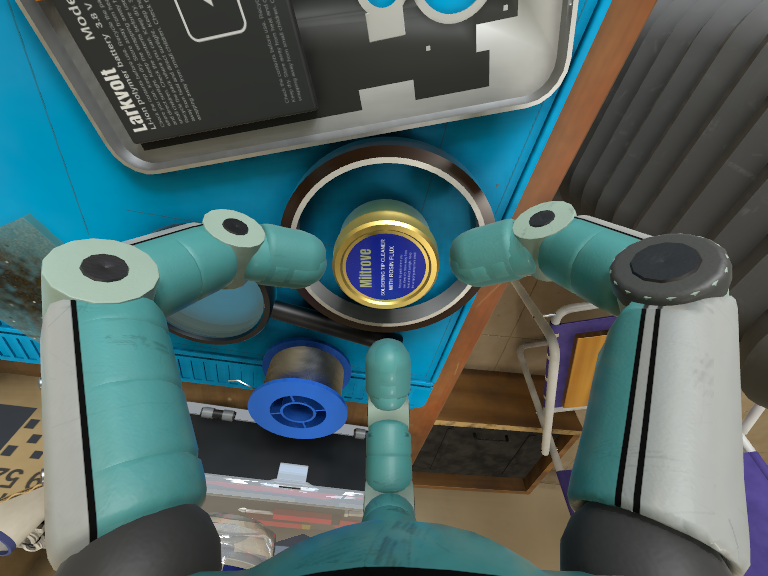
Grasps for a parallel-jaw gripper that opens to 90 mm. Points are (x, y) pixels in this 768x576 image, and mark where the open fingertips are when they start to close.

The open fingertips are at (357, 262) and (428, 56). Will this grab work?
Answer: No

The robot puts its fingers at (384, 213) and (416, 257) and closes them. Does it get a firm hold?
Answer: No

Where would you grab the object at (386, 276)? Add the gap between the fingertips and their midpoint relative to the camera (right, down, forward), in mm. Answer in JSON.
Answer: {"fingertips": [[310, 243], [460, 244]], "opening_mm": 62, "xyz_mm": [1, -18, 146]}

